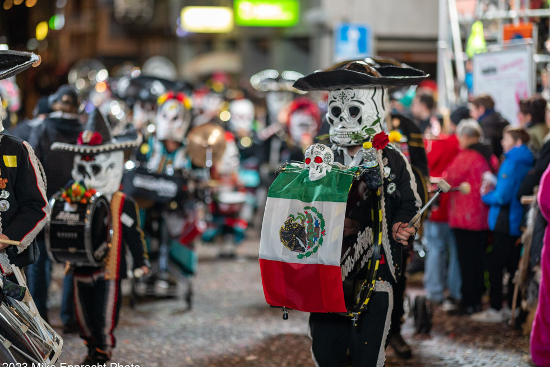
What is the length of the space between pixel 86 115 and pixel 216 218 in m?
4.22

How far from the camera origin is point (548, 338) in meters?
10.7

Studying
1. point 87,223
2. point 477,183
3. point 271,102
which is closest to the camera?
point 87,223

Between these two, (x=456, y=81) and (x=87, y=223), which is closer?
(x=87, y=223)

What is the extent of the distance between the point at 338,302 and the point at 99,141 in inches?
166

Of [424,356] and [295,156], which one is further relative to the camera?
[295,156]

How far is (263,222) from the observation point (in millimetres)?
7586

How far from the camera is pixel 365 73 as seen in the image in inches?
327

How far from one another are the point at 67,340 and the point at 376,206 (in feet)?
17.3

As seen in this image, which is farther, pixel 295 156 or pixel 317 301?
pixel 295 156

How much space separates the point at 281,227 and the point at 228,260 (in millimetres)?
13988

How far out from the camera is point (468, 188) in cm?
1125

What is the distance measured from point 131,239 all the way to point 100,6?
5581 centimetres

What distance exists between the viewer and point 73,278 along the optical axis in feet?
34.8

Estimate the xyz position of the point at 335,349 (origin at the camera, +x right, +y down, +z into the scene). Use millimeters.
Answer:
(360, 984, 8187)

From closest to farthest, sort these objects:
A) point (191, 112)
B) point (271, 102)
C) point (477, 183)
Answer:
point (477, 183), point (191, 112), point (271, 102)

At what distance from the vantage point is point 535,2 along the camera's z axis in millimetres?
18306

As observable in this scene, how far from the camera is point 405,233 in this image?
26.5ft

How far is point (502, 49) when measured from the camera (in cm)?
1767

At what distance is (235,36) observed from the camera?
2105 inches

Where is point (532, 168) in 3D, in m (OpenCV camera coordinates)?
(2.47, -0.14, 13.21)

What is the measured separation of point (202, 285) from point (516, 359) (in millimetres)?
6860

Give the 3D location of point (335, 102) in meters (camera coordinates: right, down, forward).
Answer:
(0.39, -0.52, 8.82)
